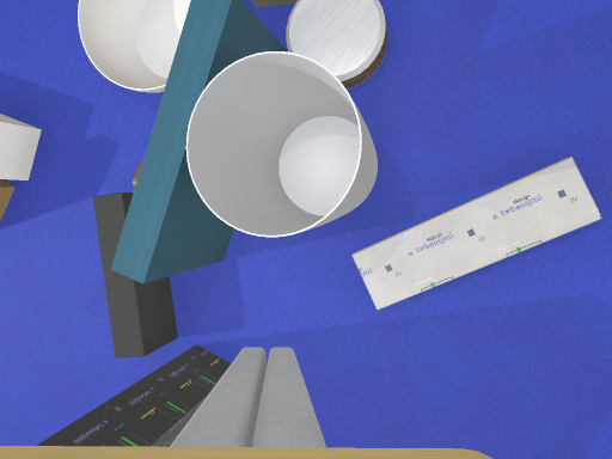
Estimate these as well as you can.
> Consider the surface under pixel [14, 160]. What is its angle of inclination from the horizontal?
90 degrees
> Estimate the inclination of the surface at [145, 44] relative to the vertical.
90 degrees
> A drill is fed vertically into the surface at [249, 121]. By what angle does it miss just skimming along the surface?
2 degrees
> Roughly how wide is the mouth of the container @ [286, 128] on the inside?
10 centimeters
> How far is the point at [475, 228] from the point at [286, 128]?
18 centimeters
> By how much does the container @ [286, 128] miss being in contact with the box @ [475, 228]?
3 centimeters
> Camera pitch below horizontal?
76 degrees
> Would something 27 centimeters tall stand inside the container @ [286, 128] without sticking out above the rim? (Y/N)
N
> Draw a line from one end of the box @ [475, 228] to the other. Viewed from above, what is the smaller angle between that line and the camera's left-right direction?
25 degrees
